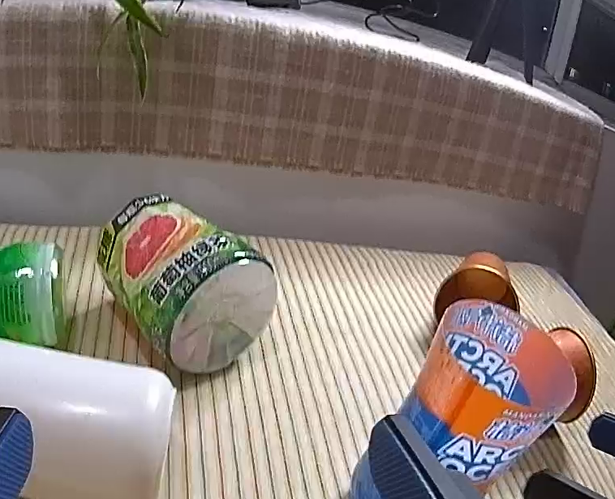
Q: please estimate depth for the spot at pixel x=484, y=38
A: 576 millimetres or so.
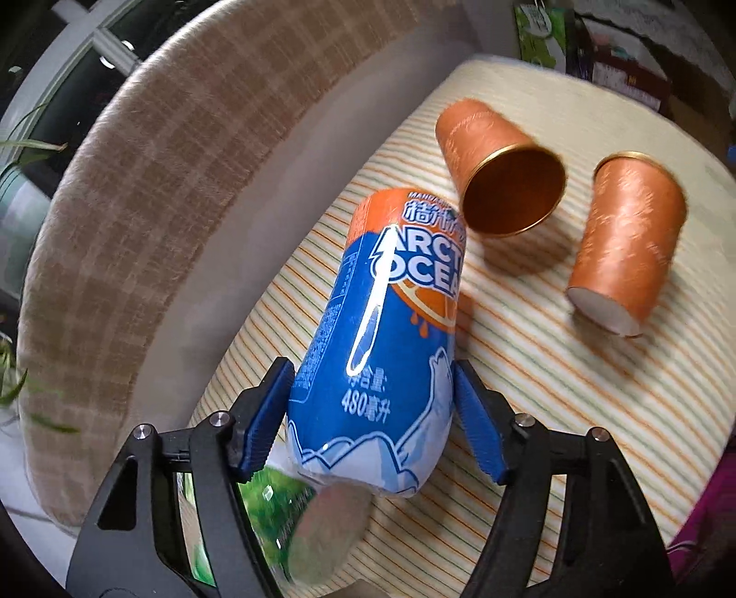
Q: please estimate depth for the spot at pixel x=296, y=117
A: 205 millimetres or so.
